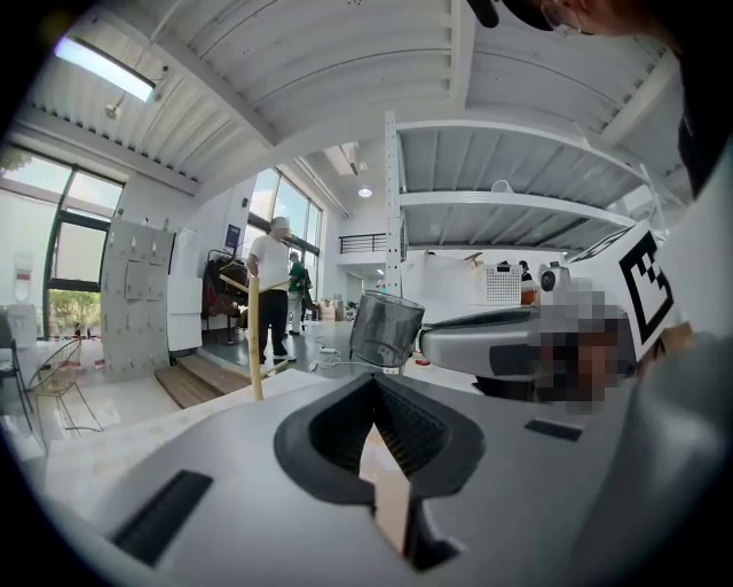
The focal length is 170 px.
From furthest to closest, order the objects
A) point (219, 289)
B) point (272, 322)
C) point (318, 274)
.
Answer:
point (318, 274) > point (219, 289) > point (272, 322)

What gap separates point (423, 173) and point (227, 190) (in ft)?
12.463

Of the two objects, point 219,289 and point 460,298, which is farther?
point 219,289

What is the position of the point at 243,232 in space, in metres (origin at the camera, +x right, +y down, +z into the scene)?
(-2.720, -1.231, 3.131)

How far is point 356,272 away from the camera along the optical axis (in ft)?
26.523

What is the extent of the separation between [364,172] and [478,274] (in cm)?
637.7

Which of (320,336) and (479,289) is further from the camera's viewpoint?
(320,336)

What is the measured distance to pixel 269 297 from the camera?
163.1 centimetres

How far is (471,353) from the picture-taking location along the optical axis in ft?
0.322

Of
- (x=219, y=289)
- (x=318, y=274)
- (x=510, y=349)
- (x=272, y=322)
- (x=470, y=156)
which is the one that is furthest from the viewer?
(x=318, y=274)

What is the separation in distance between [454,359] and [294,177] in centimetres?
652.0

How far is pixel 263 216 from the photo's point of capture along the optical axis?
3973 mm

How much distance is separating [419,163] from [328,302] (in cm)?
577.2

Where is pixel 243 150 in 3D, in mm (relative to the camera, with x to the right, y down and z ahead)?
(-1652, -1809, 1583)

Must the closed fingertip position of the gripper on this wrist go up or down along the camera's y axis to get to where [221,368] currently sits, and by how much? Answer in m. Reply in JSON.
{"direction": "down", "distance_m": 0.885}

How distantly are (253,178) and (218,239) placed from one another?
1.771 m

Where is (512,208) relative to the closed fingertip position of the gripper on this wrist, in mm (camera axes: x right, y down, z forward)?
(536, -365, 406)

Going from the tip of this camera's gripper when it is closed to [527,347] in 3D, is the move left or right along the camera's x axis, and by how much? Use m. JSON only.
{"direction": "right", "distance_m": 0.085}

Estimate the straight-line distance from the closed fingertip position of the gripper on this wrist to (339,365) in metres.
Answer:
2.024

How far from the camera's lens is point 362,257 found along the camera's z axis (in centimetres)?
747.1

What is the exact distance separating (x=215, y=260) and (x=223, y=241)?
63.2 cm

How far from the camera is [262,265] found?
1.573 m

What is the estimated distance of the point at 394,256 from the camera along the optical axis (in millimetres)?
595

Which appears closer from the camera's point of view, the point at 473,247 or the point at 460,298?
the point at 460,298

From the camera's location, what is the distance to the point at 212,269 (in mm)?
2254

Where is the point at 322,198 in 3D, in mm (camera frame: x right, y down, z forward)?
(-1926, -3652, 6384)

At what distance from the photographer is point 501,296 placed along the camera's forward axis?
0.791 m
